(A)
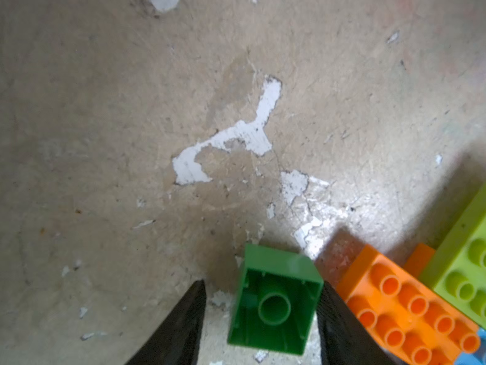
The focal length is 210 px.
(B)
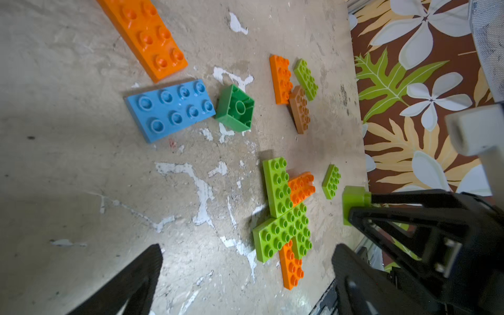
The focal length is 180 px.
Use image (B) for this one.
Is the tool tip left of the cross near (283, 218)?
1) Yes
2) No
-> 1) Yes
